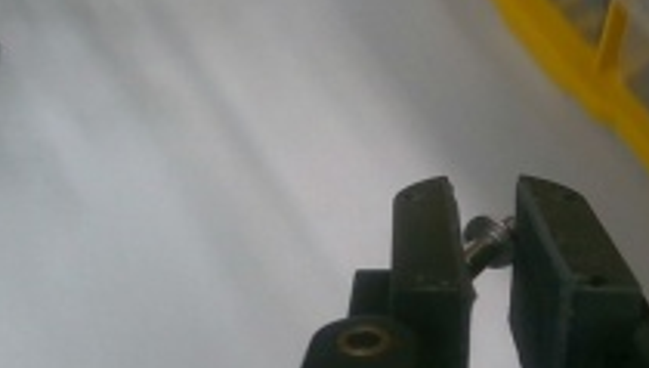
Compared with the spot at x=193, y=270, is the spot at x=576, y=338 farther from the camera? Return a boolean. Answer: false
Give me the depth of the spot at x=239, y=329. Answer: approx. 311 millimetres
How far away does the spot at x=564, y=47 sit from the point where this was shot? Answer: approx. 299 millimetres
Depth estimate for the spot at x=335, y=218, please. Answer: approx. 321 millimetres
